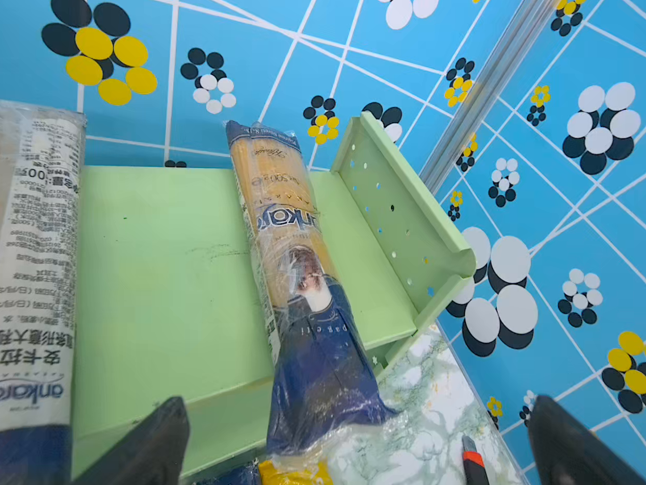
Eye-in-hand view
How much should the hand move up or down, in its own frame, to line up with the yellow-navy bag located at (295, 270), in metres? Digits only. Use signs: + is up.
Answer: -0.058
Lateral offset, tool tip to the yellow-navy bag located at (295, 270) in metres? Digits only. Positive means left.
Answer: +0.041
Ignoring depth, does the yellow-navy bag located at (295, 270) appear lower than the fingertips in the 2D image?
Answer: no
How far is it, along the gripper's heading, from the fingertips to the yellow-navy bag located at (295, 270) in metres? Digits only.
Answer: 0.145
